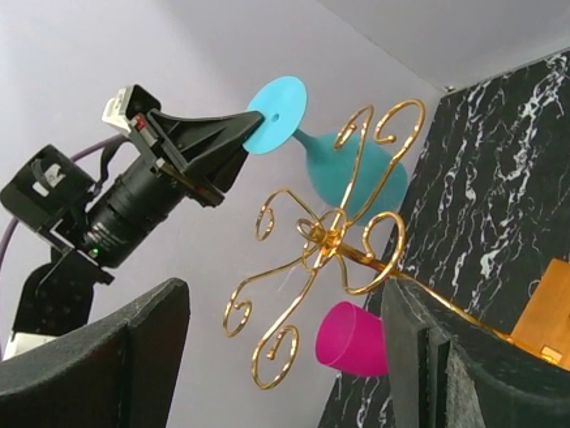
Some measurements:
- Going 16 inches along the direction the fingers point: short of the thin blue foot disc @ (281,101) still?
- no
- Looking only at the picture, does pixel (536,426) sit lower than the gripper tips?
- yes
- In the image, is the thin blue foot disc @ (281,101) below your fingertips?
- no
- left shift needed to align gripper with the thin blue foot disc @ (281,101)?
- yes
